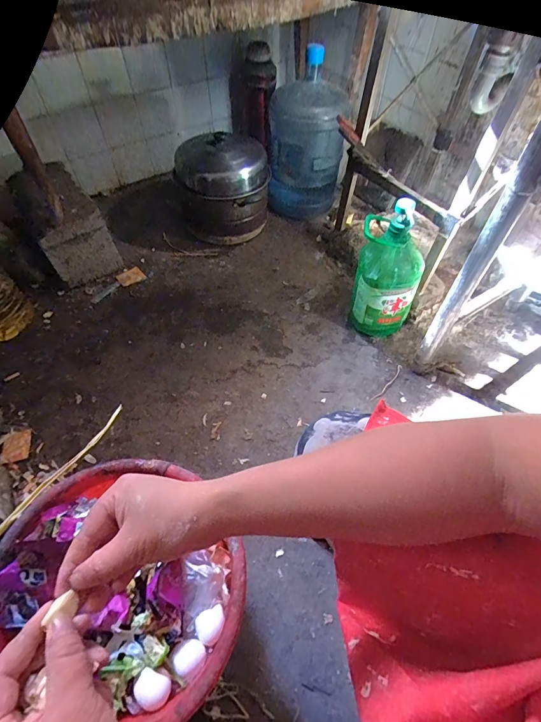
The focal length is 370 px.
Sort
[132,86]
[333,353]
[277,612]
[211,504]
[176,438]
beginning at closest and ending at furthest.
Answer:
1. [211,504]
2. [277,612]
3. [176,438]
4. [333,353]
5. [132,86]

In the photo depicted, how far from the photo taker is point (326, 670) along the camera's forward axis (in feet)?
2.130

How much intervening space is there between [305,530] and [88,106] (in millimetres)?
1601

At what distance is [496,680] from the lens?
26.1 centimetres

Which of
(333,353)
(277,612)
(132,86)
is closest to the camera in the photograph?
(277,612)

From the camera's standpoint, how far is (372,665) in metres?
0.315

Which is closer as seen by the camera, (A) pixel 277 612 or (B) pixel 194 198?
(A) pixel 277 612

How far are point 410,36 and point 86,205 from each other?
112.5cm

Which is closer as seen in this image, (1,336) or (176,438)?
(176,438)

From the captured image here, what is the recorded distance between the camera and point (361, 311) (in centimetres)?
102.9

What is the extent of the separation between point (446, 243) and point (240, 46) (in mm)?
1026

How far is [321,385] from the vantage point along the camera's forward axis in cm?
99.9

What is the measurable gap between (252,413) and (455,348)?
62.7 cm

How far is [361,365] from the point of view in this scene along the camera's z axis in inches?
40.97

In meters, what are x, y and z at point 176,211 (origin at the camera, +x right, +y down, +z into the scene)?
(-0.328, -0.524, 1.281)

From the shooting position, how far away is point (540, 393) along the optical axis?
39.67 inches

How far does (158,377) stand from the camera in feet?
3.292

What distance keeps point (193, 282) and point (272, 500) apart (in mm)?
1047

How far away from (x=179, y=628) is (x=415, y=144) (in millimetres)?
1444

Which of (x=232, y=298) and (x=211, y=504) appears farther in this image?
(x=232, y=298)

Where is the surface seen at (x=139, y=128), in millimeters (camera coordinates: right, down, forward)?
(-513, -907, 1428)

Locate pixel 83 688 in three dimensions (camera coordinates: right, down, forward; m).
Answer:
(-0.111, 0.195, 0.218)

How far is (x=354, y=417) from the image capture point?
377 mm
